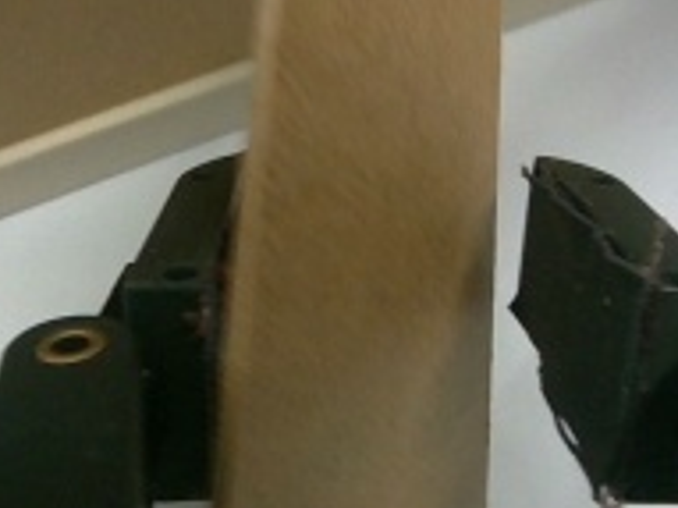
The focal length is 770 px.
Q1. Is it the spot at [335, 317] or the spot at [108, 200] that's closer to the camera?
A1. spot at [335, 317]

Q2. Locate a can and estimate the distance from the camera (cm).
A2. no can in this image

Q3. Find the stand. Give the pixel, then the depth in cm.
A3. [370, 214], 7.8 cm

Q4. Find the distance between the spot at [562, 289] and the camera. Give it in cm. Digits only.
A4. 8.7

